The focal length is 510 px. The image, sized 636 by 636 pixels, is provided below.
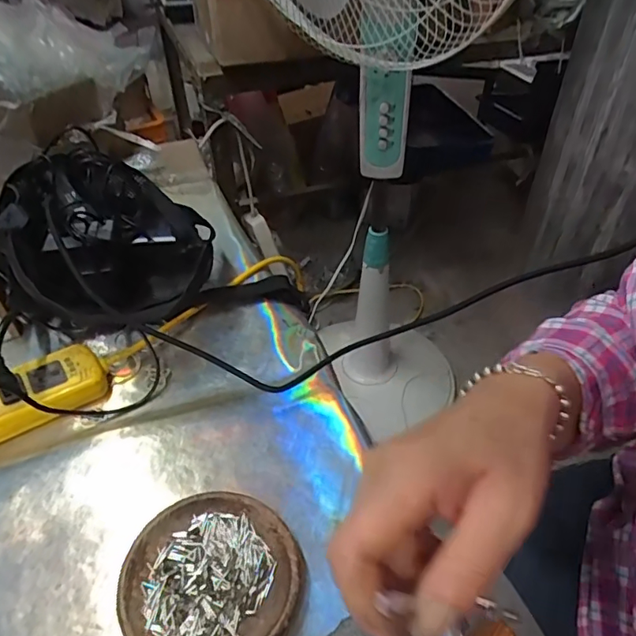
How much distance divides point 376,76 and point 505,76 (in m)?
1.84

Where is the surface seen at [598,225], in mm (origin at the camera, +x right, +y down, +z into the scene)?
(509, -168, 923)

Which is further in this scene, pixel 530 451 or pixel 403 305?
pixel 403 305

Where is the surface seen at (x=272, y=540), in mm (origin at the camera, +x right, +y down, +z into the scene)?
(-31, 154, 356)

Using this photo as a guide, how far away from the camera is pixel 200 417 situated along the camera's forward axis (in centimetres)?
44.6

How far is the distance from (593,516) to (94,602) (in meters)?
0.39

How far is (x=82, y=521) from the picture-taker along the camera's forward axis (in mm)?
379

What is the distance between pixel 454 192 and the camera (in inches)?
60.45

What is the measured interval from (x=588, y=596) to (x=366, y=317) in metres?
0.90

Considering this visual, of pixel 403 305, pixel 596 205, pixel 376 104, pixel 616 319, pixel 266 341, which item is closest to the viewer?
pixel 616 319

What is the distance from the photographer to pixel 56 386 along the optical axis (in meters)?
0.45

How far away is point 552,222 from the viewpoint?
1048mm

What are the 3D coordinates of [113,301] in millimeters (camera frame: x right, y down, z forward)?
(-205, -17, 518)

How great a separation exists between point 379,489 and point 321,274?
1110 millimetres

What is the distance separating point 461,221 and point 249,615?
1.43m

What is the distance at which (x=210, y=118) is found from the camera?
0.89m

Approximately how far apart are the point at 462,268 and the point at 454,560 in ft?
5.09

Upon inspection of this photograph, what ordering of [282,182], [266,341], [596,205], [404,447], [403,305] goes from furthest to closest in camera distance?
[282,182] > [403,305] > [596,205] > [266,341] > [404,447]

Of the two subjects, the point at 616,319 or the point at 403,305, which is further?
the point at 403,305

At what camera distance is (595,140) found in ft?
2.87

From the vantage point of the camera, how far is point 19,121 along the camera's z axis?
2.209 ft

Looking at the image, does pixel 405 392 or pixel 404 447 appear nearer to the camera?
pixel 404 447

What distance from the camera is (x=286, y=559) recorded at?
344 millimetres
